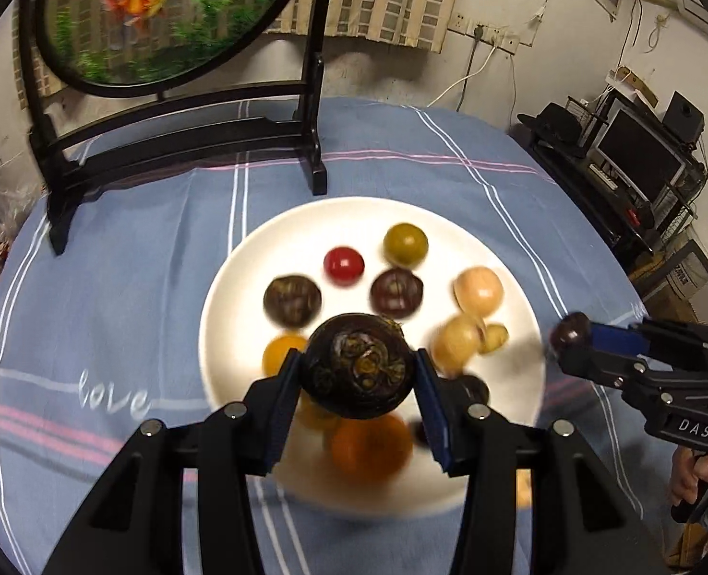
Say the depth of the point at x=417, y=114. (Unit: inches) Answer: 17.9 in.
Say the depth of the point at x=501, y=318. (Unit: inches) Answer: 9.4 in.
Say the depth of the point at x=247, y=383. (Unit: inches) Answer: 7.0 in.
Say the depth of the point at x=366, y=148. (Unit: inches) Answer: 14.5 in.
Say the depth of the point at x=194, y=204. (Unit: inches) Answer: 10.8 in.
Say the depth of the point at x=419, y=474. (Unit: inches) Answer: 6.3 in.
